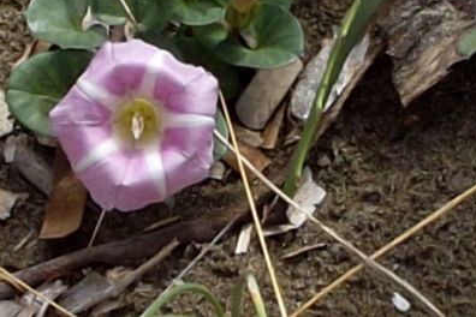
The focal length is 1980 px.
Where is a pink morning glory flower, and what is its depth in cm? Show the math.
Pixel: (137, 125)
Endpoints: (99, 204), (172, 55)
Size in pixels = sqrt((172 - 99)^2 + (204 - 55)^2) = 166 px
Real size ≈ 4.4 cm
Depth = focal length * real size / size in pixels = 1980 * 4.4 / 166 = 52.5 cm
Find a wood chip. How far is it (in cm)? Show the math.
Pixel: (266, 94)
Endpoints: (241, 121), (297, 60)
Size in pixels = sqrt((297 - 241)^2 + (121 - 60)^2) = 83 px
Real size ≈ 2.4 cm
Depth = focal length * real size / size in pixels = 1980 * 2.4 / 83 = 57.3 cm
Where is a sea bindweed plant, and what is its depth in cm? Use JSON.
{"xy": [155, 39], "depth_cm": 54.5}
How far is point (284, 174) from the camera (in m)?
0.555
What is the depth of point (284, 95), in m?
0.566
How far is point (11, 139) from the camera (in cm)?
55.7
